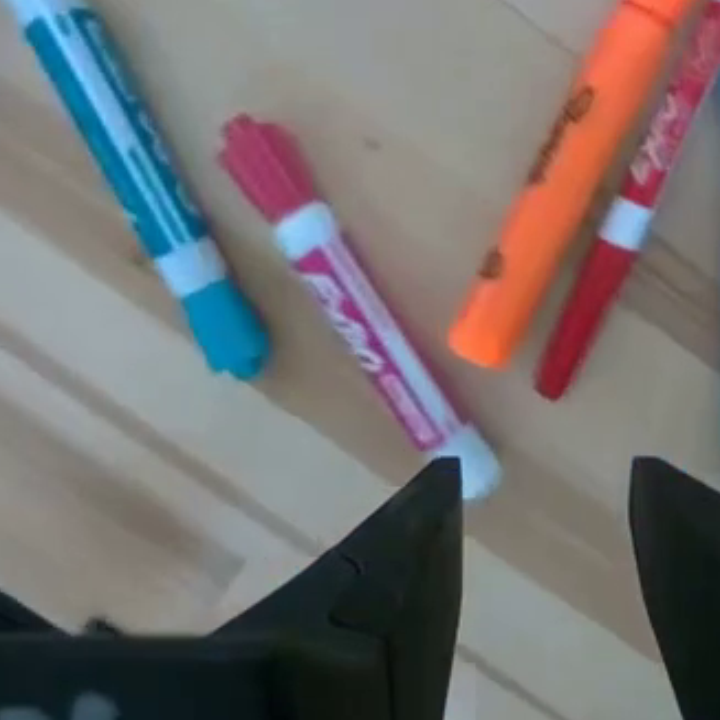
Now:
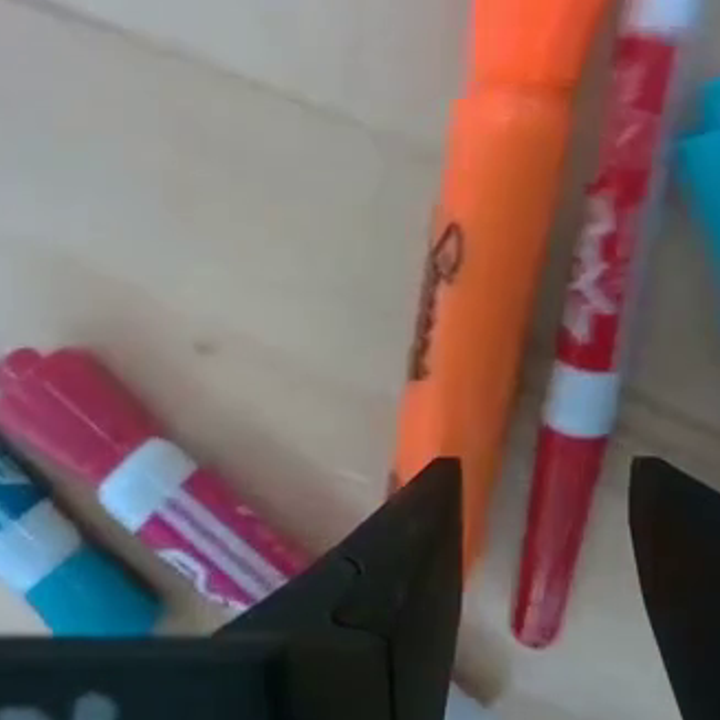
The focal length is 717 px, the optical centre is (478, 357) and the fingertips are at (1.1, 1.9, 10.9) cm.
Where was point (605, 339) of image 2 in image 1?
[654, 186]
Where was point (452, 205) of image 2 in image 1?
[590, 76]
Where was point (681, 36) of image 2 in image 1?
out of view
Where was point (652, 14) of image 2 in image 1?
out of view
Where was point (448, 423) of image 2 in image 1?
[546, 214]
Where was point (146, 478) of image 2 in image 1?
[312, 224]
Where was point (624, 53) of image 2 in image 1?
[711, 11]
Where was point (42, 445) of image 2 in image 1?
[245, 186]
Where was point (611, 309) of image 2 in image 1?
[662, 167]
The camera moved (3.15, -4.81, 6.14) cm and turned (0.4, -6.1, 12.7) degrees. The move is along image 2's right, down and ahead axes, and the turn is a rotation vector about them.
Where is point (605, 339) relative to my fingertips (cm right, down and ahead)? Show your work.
Match in image 1: (654, 186)
Lens distortion: small
With the camera's turn undone = (654, 186) rotated by (-0.4, 6.1, -12.7) degrees = (693, 142)
Disparity in y = 142 - 339 = -197 px
Pixels from centre = 142 - 357 = -215 px
Depth = (focal length × move down - pixels from centre × move ahead) / disparity = (717 × (-4.81) - (-215) × 6.14) / (-197) = (-3448.77 - (-1320.1)) / (-197) = -2128.67 / (-197) = 10.8 cm
Right of the camera = (x - centre x) × depth / focal length = (605 - 478) × 10.8 / 717 = 1.9 cm
Down from the camera = (y - centre y) × depth / focal length = (339 - 357) × 10.8 / 717 = -0.3 cm
From the fingertips = (right, down, depth) - fingertips = (1.9, -0.3, 10.8) - (1.1, 1.9, 10.9) = (0.8, -2.2, -0.1) cm
Is that point where the fingertips would close? no
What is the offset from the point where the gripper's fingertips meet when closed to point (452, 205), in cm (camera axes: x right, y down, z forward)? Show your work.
Match in image 1: (590, 76)
Lens distortion: small
With the camera's turn undone = (590, 76) rotated by (-0.4, 6.1, -12.7) degrees = (603, 50)
Disparity in y = 50 - 205 = -155 px
Pixels from centre = 50 - 357 = -307 px
Depth = (focal length × move down - pixels from centre × move ahead) / disparity = (717 × (-4.81) - (-307) × 6.14) / (-155) = (-3448.77 - (-1884.98)) / (-155) = -1563.79 / (-155) = 10.1 cm
Right of the camera = (x - centre x) × depth / focal length = (452 - 478) × 10.1 / 717 = -0.4 cm
Down from the camera = (y - centre y) × depth / focal length = (205 - 357) × 10.1 / 717 = -2.1 cm
From the fingertips = (right, down, depth) - fingertips = (-0.4, -2.1, 10.1) - (1.1, 1.9, 10.9) = (-1.5, -4.0, -0.8) cm
Is that point where the fingertips would close? no
